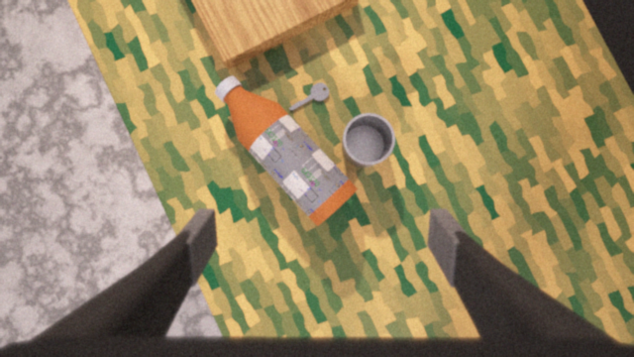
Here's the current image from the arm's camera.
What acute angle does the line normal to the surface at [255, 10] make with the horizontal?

90°

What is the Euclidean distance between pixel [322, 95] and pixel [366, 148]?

0.084 m

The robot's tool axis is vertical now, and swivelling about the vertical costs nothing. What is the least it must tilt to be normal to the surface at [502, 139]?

0°

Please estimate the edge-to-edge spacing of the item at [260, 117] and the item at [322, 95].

0.017 m

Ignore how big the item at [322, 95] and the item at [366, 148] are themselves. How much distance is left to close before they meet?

0.047 m

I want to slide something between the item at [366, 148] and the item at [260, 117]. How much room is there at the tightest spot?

0.017 m

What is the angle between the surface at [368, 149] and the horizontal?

0°

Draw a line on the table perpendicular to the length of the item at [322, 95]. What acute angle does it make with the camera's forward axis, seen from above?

30°

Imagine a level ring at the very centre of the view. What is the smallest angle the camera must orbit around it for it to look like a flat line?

86°

